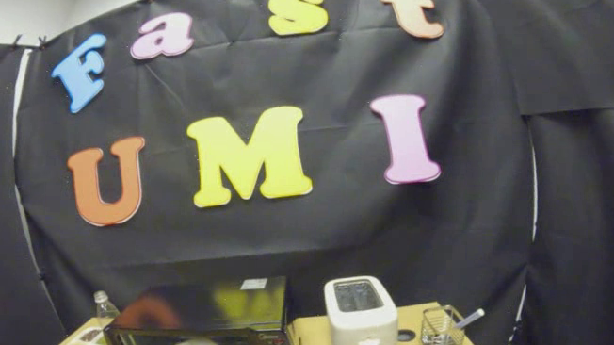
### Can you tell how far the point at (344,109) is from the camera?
~87.9 centimeters.

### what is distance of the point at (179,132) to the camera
~87.9 centimeters.

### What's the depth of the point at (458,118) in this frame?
~86.0 centimeters.

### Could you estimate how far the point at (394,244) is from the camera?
~83.4 centimeters.

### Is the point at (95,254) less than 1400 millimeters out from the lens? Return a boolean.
True

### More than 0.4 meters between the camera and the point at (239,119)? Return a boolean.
True

